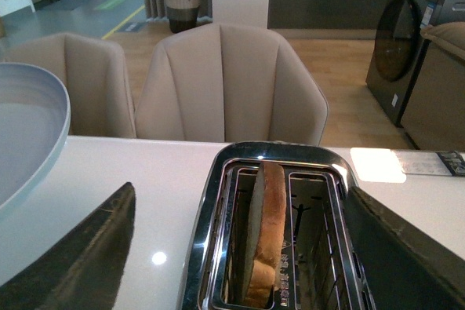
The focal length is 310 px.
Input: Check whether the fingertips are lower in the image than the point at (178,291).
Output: No
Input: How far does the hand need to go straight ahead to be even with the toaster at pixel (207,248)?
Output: 0.094 m
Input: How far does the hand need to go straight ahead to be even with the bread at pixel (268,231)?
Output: 0.079 m
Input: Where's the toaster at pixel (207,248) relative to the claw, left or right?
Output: Left
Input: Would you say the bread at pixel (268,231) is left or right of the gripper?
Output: Right
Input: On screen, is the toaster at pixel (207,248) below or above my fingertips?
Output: Below
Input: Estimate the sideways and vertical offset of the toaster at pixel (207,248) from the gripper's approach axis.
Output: 0.014 m left and 0.145 m down
